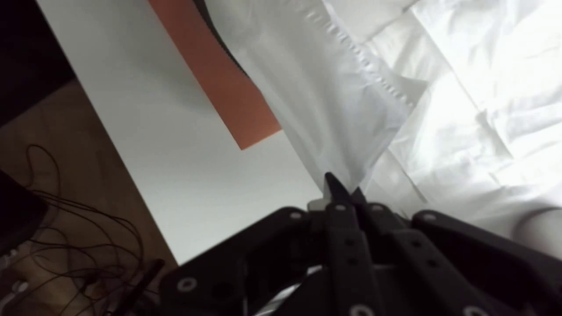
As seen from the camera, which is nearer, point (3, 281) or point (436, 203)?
point (436, 203)

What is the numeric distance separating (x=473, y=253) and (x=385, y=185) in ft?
1.07

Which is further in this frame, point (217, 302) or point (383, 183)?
point (383, 183)

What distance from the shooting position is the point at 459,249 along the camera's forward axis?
11.0cm

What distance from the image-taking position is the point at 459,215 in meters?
0.42

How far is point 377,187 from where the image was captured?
42.8 centimetres

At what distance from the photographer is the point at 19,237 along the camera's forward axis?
1460 millimetres

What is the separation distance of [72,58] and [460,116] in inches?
20.04

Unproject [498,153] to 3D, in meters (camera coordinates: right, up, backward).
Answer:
(0.255, 0.007, -0.381)

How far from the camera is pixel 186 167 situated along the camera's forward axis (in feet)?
1.56

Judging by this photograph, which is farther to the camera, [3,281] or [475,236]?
[3,281]

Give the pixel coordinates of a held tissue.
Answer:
[316, 114]

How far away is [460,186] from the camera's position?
40.3cm

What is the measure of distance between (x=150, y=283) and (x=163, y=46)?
55.16 inches

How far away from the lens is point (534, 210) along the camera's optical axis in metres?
0.40

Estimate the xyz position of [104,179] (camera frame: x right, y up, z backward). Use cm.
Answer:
(-79.1, -8.7, -143.0)

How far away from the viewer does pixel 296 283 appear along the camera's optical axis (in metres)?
0.12

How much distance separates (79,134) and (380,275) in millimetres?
1556
